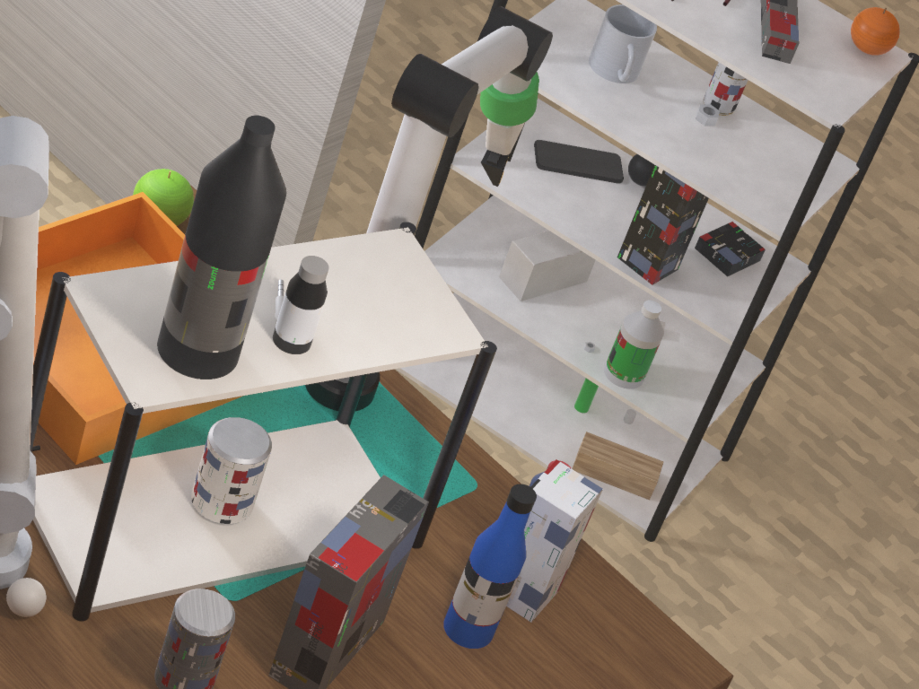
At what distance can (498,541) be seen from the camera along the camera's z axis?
2954 mm

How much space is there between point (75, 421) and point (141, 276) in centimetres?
27.2

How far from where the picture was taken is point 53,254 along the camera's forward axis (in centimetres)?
331.9

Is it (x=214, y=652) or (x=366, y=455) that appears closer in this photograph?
(x=214, y=652)

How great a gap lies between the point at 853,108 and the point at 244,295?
1.424m

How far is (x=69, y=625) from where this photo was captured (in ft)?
9.587

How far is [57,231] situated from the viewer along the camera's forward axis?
3.292m

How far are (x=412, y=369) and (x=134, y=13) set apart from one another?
2.488 ft

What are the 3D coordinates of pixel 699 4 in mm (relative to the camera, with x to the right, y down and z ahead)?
(358, -507, 3955)

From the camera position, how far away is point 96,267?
335.0 cm

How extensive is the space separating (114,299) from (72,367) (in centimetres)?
39.4

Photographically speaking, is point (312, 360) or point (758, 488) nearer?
point (312, 360)

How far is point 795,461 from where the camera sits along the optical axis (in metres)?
4.622

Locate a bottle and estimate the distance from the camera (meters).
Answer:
(491,573), 2.971 meters

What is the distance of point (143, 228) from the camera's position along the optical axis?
3.386m

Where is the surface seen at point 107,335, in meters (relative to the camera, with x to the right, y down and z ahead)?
(-0.370, -0.009, 2.792)

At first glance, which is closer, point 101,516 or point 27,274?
point 27,274

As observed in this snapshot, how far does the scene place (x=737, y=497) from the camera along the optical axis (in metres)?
4.515
